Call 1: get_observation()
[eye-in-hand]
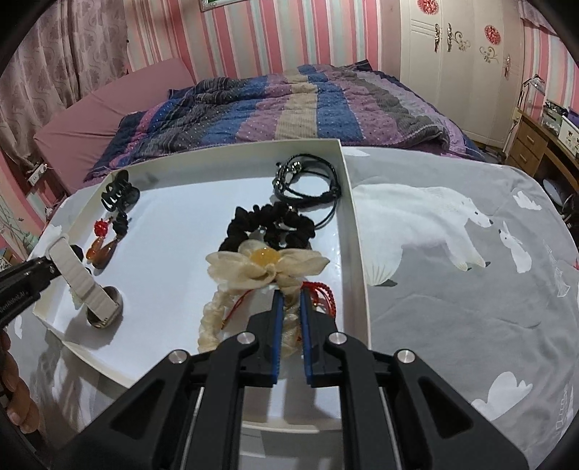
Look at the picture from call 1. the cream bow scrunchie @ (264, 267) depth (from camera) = 12 cm
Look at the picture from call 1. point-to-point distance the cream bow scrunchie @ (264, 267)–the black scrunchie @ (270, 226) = 6 cm
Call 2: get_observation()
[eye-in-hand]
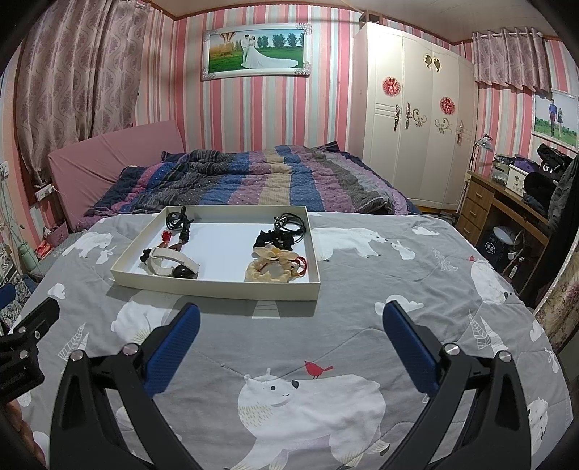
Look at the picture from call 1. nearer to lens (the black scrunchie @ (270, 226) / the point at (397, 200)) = the black scrunchie @ (270, 226)
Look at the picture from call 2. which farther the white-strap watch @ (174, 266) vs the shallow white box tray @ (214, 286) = the white-strap watch
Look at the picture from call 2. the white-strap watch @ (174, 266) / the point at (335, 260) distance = 28 cm
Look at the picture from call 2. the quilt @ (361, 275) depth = 35 cm
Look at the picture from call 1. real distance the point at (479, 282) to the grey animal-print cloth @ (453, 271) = 3 cm
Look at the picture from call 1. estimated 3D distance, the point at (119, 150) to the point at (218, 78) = 85 cm
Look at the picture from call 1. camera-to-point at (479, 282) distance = 13 cm
